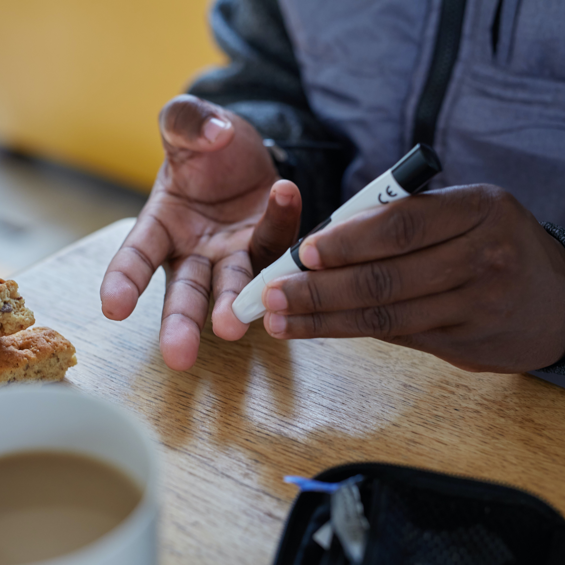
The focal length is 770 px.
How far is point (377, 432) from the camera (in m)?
0.313
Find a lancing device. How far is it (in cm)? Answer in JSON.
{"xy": [359, 202], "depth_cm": 31.1}
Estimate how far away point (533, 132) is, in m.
0.460
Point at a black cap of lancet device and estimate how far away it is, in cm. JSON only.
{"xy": [416, 168], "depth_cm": 28.2}
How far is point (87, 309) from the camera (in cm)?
38.3
